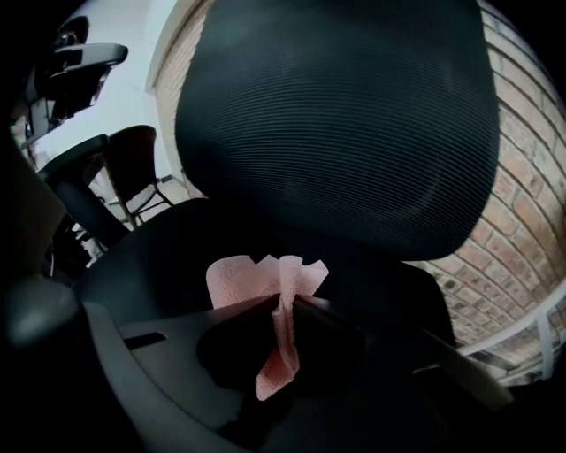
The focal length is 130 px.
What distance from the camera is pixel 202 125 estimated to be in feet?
0.522

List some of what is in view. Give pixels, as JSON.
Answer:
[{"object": "cloth", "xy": [265, 278]}]

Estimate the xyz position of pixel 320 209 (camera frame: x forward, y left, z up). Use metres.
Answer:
(0.173, -0.048, 0.018)

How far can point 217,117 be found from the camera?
14.5 centimetres

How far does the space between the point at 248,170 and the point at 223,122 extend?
77 mm

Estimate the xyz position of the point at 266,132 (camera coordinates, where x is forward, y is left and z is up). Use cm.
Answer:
(13.9, 2.1, 10.7)

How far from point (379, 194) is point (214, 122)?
23.5 cm

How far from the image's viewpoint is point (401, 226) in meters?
0.134

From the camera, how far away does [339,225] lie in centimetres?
17.4

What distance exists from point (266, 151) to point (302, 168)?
0.051 meters

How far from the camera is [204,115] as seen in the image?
0.487 ft

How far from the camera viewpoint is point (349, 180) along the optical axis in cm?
13.6

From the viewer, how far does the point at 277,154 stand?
0.497 feet

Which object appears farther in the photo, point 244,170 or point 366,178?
point 244,170

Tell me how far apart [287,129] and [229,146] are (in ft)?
0.297

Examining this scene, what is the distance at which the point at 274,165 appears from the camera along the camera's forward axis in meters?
0.161
